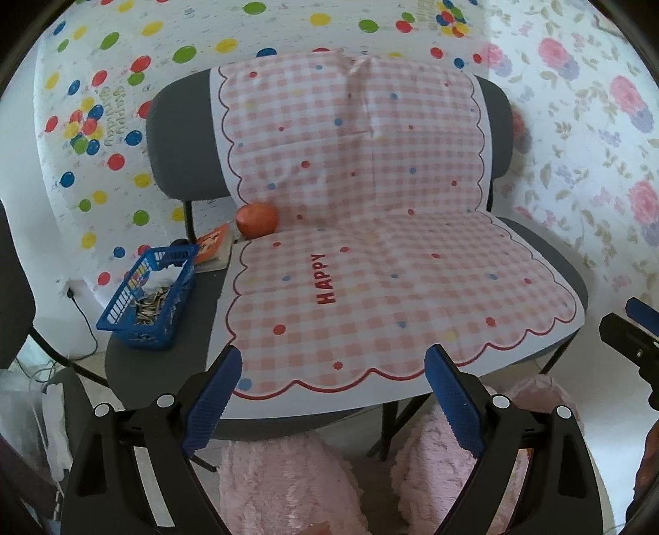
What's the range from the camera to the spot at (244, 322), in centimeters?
30.0 centimeters.
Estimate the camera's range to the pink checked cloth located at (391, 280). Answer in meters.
0.341 meters.
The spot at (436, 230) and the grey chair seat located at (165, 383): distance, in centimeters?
50.7 centimeters.
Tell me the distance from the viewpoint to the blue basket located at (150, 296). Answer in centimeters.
29.2 centimeters.
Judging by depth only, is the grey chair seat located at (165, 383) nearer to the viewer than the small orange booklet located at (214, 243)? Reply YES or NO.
YES.
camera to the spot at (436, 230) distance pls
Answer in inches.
18.1 inches.
